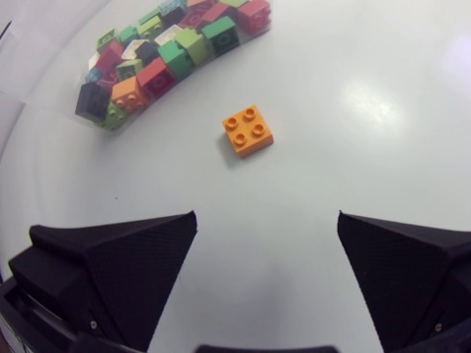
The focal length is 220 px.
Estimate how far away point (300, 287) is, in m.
0.16
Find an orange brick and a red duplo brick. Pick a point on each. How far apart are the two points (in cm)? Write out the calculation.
Orange brick: pixel (250, 136), depth ~ 17.5 cm
Red duplo brick: pixel (155, 79), depth ~ 19.2 cm
Gap across the image ~ 11.5 cm
Depth gap = 19.2 - 17.5 = 1.7 cm
Straight-line distance = sqrt(gap across the image**2 + depth gap**2) = sqrt(11.5**2 + 1.7**2) = 11.6 cm
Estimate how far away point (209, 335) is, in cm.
15.1
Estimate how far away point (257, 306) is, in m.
0.16
